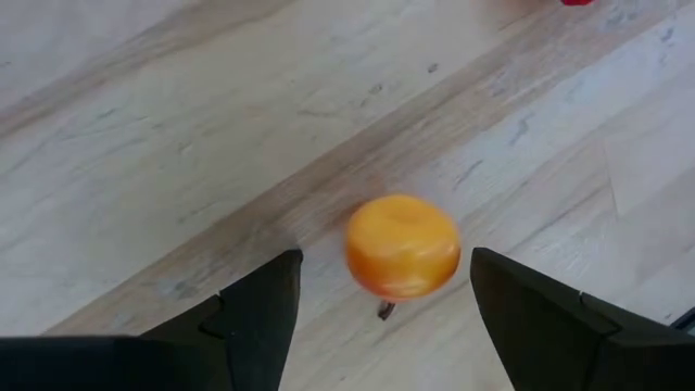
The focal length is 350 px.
The point at <142, 22> and the point at <672, 149> differ in depth, and the closer of them is the point at <142, 22>.
The picture puts the point at <98, 244> at a depth of 9.0 cm.
The depth of the point at <8, 179> is 8.0 cm.
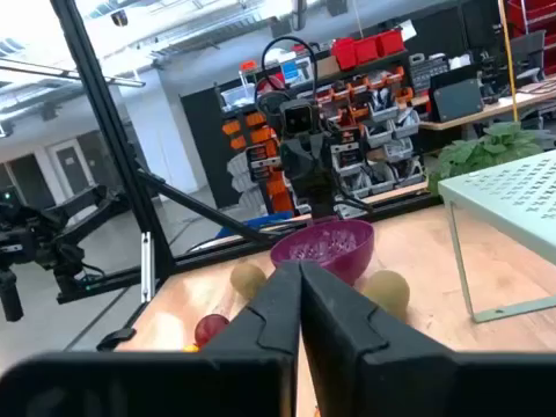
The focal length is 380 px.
The point at <522, 191> and the point at <382, 107> differ in depth, and the closer of them is the point at <522, 191>.
The picture puts the point at <202, 39> at a depth of 469.7 cm.
The depth of the point at <233, 322> is 6.8 cm.
